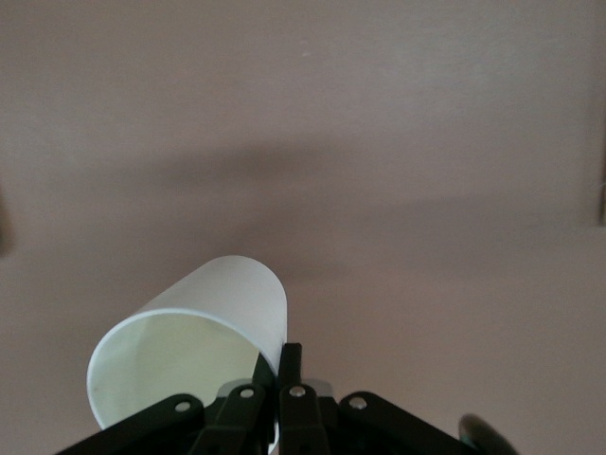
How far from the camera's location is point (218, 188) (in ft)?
1.09

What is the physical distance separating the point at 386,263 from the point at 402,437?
25.5cm

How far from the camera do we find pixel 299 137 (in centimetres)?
31.6

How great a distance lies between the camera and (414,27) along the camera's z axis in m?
0.28

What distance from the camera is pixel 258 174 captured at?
32.7 cm

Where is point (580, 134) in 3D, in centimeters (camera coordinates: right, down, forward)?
(22.6, -7.8, 29.7)

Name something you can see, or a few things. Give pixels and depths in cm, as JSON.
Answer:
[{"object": "cup", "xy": [189, 346], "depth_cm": 20.4}]

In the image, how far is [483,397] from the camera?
37.7cm

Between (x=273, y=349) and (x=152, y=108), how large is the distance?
0.852ft

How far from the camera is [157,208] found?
1.128 feet

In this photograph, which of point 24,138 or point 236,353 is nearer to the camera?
point 236,353

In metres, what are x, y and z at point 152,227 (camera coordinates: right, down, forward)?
(-0.146, -0.002, 0.350)

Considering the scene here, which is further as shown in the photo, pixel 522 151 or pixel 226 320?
pixel 522 151

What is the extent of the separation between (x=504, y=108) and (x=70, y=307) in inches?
17.99

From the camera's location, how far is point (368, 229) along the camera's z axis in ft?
1.10

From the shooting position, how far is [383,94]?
300 millimetres

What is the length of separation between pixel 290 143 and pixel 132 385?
221 mm

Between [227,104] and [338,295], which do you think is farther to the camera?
[338,295]
